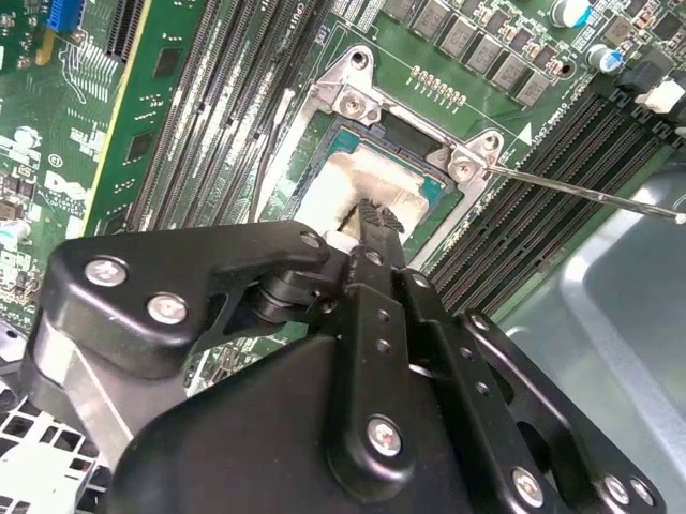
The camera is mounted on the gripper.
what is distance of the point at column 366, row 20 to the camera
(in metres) 0.133
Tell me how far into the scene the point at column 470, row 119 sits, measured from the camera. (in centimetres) 15.0
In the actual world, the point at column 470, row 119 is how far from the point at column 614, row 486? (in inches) 4.6
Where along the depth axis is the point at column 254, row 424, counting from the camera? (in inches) 2.4
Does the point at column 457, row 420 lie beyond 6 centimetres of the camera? Yes
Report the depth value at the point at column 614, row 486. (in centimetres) 8.1
